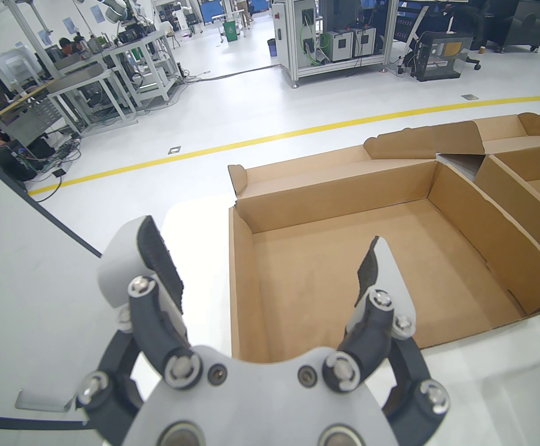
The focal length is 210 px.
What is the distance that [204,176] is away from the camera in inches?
71.80

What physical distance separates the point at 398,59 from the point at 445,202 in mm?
3615

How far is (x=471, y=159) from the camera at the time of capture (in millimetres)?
382

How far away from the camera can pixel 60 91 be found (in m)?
2.59

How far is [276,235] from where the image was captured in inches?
13.68

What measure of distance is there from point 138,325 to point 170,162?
7.608 feet

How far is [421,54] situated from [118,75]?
4.09 meters

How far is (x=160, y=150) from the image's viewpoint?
7.492 feet

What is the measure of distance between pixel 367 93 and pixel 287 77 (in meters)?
1.33

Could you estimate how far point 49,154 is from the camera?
9.107 ft

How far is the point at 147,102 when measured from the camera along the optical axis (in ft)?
10.94

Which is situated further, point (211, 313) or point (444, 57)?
point (444, 57)

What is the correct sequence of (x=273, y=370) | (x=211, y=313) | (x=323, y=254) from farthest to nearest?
1. (x=323, y=254)
2. (x=211, y=313)
3. (x=273, y=370)

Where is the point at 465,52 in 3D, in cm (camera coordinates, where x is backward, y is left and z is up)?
(-233.1, -232.8, 202.3)

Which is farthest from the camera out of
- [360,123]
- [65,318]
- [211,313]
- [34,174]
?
[34,174]

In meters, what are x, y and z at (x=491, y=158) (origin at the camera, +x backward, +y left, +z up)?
(-0.298, -0.324, 0.095)

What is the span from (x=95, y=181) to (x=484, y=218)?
2830 mm

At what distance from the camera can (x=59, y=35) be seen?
3586 mm

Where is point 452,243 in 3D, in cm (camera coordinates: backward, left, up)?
(-28.9, -25.2, -2.8)

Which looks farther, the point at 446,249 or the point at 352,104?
the point at 352,104

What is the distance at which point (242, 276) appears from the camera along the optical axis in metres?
0.25

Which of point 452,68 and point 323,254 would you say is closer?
point 323,254

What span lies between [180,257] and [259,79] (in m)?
3.76
